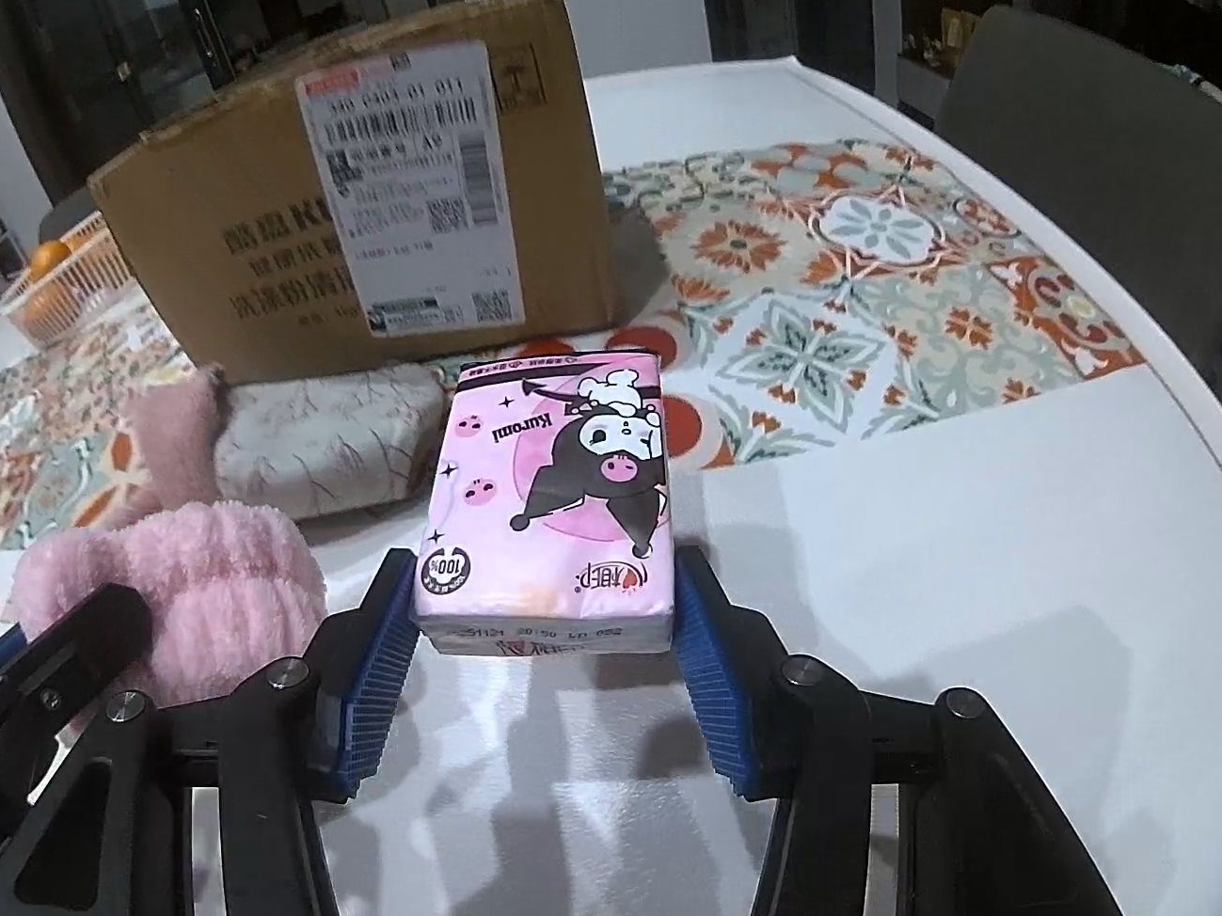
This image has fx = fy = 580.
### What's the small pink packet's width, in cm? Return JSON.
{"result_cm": 4.7}

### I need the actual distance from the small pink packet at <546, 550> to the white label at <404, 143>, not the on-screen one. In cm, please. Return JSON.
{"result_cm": 16.7}

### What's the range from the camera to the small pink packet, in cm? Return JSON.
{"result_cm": 10.3}

